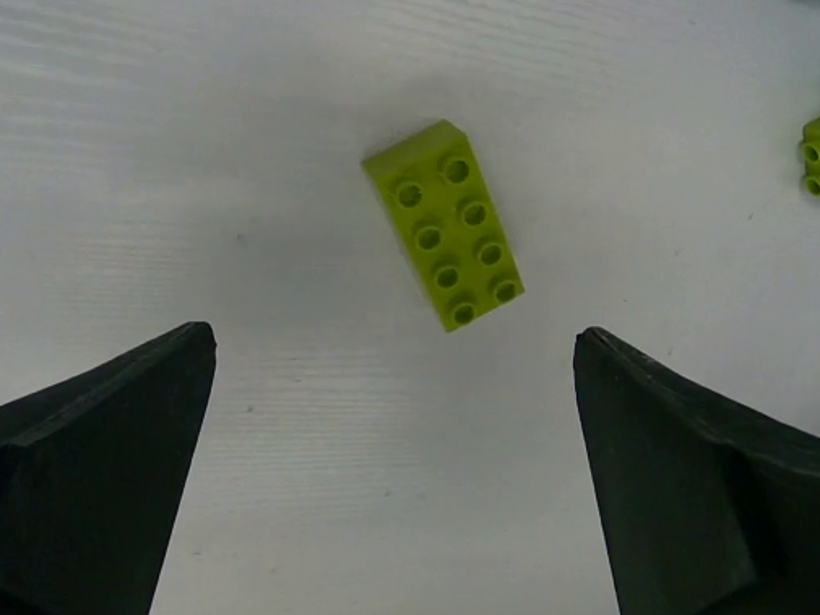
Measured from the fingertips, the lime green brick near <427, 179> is 6.2 centimetres away.
